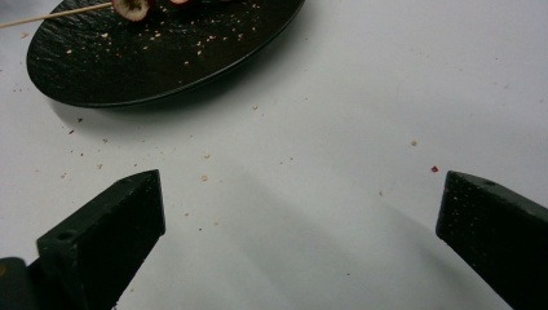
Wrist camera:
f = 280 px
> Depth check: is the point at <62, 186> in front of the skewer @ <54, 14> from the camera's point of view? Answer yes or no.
yes
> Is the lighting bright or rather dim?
Rather dim, with soft shadows
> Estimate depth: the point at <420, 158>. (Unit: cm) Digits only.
12.7
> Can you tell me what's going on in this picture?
A robot gripper's two dark jaws hover over a white surface scattered with crumbs, with part of a black plate holding a skewer of food at the top left.
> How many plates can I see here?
There is one plate.
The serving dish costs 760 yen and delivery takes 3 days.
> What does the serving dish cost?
760 yen
